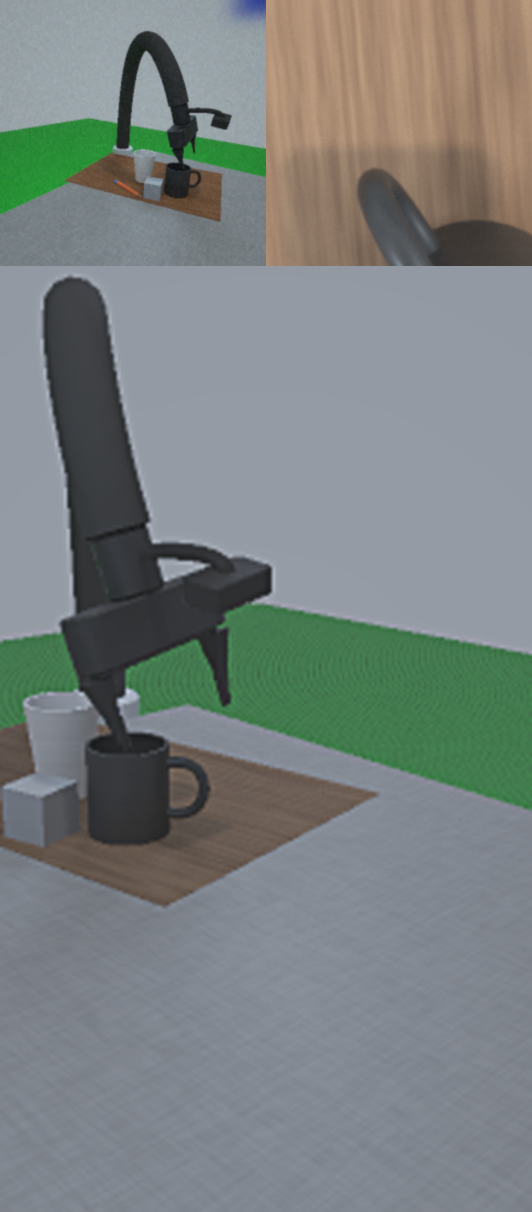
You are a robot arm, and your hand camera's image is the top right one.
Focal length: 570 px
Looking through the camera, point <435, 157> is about 21 centimetres away.
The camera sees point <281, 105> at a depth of 21 centimetres.
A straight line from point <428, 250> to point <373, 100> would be 6 centimetres long.
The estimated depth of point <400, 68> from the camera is 21 centimetres.
